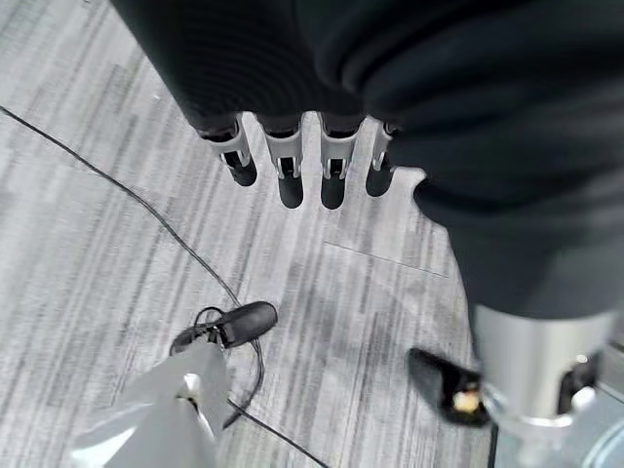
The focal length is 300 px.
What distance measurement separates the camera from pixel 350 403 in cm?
58.7

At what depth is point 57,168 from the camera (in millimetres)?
515

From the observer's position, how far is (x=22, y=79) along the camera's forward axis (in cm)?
51.6

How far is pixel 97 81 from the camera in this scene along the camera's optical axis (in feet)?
1.813

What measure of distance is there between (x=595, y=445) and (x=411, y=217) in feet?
1.595

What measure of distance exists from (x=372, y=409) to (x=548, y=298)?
1.988ft

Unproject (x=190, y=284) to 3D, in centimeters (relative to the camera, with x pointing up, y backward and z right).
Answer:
(-6.0, -54.5, -23.1)

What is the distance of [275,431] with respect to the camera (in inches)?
21.34

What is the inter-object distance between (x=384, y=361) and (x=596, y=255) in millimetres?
604

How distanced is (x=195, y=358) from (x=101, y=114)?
0.479 m

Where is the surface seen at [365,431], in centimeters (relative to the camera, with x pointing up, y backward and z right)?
(-34.4, -58.5, 8.5)

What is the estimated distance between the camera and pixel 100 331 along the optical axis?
0.497m

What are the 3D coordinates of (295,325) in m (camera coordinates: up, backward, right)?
(-0.143, -0.584, -0.047)

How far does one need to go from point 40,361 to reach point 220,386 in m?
0.330

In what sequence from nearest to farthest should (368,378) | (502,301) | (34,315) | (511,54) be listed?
(511,54) → (502,301) → (34,315) → (368,378)

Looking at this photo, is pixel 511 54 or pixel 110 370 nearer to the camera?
pixel 511 54

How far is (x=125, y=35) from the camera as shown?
1.910 feet

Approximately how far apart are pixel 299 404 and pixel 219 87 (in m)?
0.582

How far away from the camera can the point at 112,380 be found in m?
0.484

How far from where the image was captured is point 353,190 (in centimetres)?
65.9

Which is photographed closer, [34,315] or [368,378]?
[34,315]

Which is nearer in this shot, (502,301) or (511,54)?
(511,54)

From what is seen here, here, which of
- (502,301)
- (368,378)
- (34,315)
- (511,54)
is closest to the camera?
(511,54)
